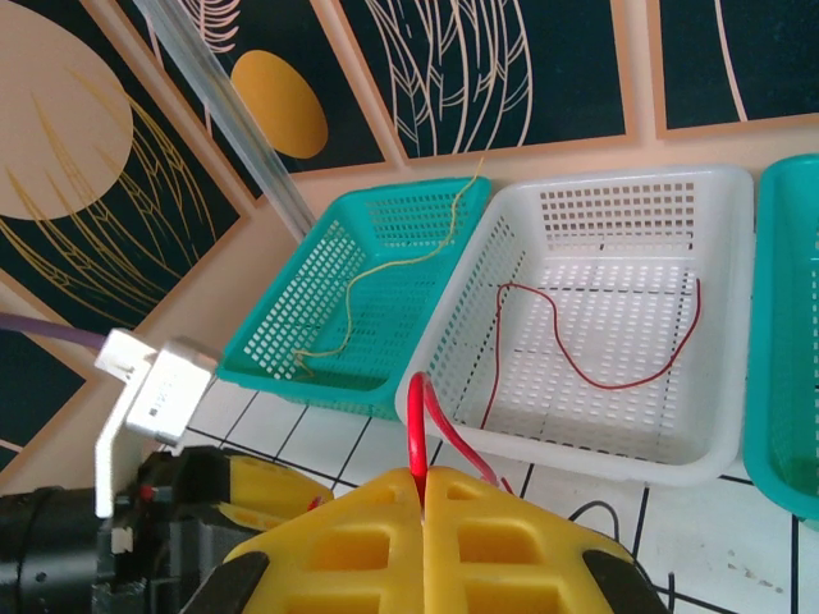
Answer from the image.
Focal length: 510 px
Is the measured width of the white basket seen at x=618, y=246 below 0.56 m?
Yes.
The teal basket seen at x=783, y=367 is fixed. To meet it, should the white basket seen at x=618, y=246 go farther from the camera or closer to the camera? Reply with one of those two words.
Closer.
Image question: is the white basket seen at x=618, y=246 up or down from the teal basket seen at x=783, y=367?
Up.
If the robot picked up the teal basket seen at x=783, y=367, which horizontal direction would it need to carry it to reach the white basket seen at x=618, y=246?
Left.
